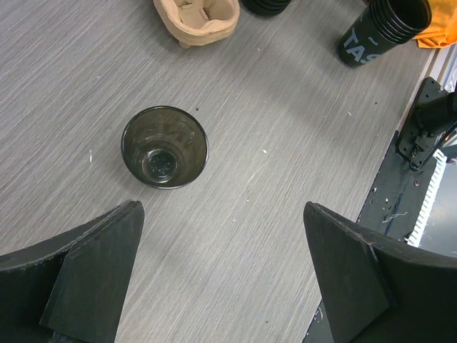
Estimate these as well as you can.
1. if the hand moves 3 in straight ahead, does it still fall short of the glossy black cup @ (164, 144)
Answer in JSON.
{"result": true}
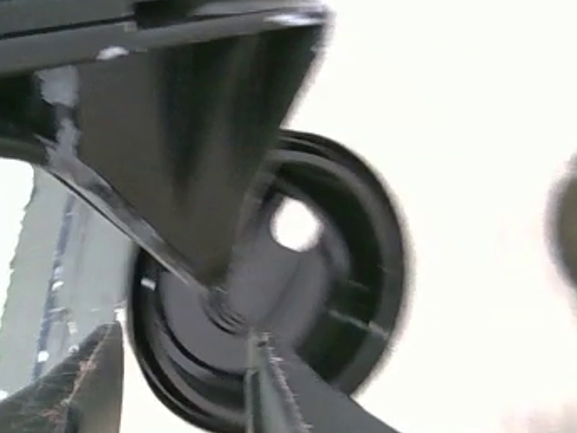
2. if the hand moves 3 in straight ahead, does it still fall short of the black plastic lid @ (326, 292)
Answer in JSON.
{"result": false}
